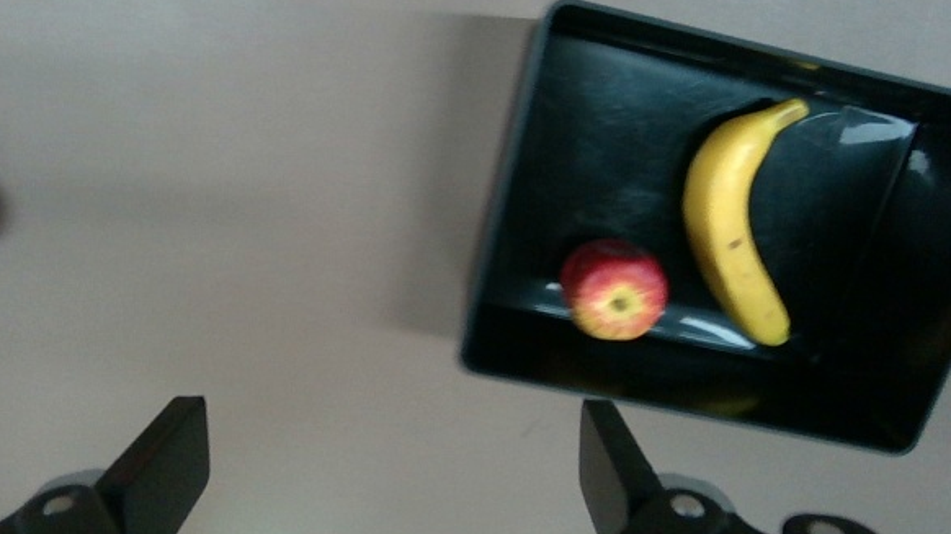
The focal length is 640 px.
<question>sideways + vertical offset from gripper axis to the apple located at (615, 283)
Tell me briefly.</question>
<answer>You'd move 13.5 cm to the right and 2.4 cm down.</answer>
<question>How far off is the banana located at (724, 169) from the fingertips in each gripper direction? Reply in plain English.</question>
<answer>Roughly 21.7 cm to the right, 5.4 cm up and 29.1 cm forward.</answer>
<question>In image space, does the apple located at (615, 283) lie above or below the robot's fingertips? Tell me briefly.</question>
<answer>The apple located at (615, 283) appears above the robot's fingertips in the camera image.</answer>
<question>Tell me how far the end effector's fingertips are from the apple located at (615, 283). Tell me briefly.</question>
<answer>I estimate 30.4 cm.</answer>
